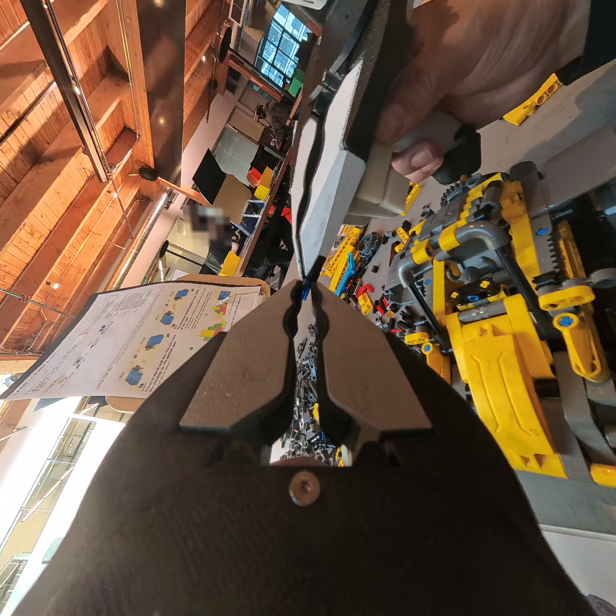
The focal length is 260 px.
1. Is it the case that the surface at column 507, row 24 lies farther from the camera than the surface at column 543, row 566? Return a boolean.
True
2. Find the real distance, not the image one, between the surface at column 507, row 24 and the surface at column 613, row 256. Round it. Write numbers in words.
Twelve centimetres.
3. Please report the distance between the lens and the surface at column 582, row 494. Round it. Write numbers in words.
Twelve centimetres.
